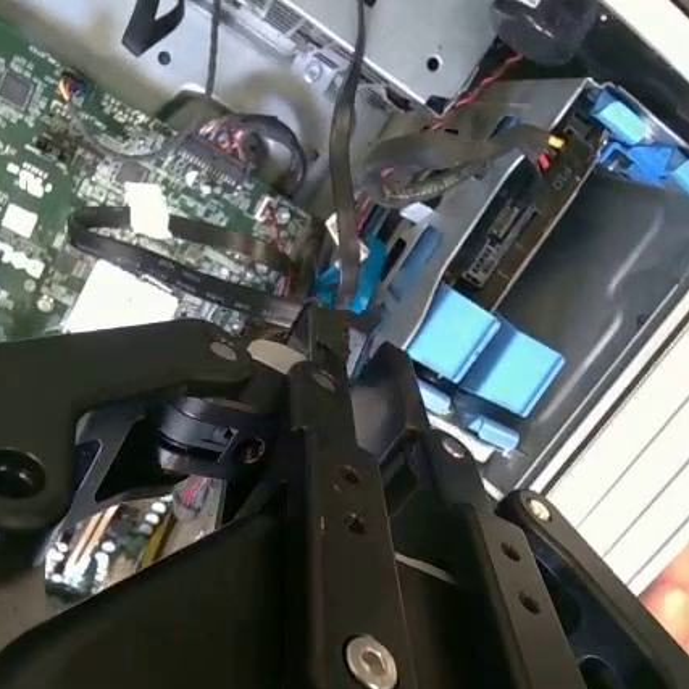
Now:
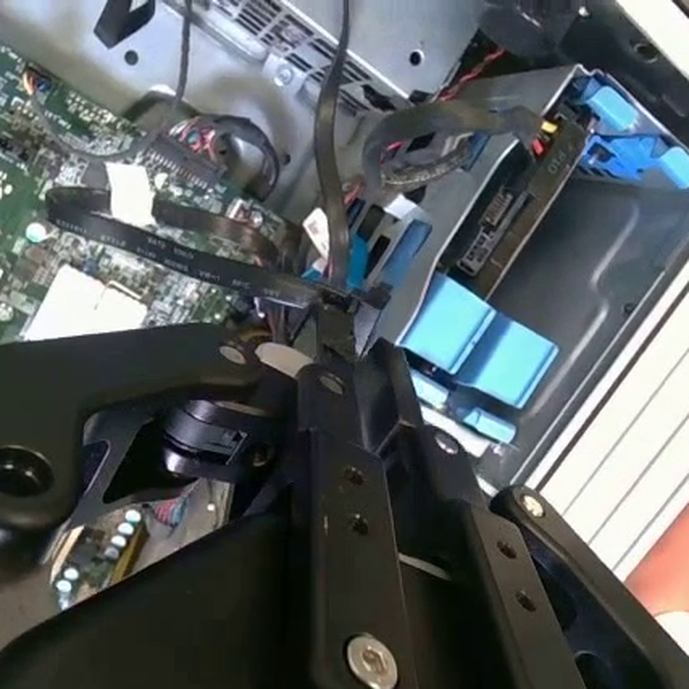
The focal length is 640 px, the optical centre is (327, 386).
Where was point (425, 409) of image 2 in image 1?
[430, 414]
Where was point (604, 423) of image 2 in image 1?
[639, 418]
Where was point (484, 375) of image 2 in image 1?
[489, 383]
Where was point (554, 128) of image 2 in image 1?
[561, 143]
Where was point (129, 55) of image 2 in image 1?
[162, 56]
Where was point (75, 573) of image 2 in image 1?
[111, 546]
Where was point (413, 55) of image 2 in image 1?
[431, 61]
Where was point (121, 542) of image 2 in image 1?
[155, 520]
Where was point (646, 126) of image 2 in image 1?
[662, 137]
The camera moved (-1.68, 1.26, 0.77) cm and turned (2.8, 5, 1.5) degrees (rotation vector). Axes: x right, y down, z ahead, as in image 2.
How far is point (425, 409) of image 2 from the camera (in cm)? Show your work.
Match in image 1: (430, 414)
Lens distortion: small
Corrected for the turn = (430, 414) rotated by (-2.8, -5, -1.5) degrees = (375, 443)
Disparity in x = 375 − 425 = -50 px
Pixels from centre = 375 − 327 = 48 px
Depth = (focal length × move right − pixels from centre × move ahead) / disparity = (640 × (-1.68) − 48 × 0.77) / (-50) = (-1075.2 − 36.96) / (-50) = -1112.16 / (-50) = 22.2 cm
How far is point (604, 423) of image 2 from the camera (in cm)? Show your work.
Match in image 1: (639, 418)
Lens distortion: small
Corrected for the turn = (639, 418) rotated by (-2.8, -5, -1.5) degrees = (575, 440)
Disparity in x = 575 − 604 = -29 px
Pixels from centre = 575 − 327 = 248 px
Depth = (focal length × move right − pixels from centre × move ahead) / disparity = (640 × (-1.68) − 248 × 0.77) / (-29) = (-1075.2 − 190.96) / (-29) = -1266.16 / (-29) = 43.7 cm
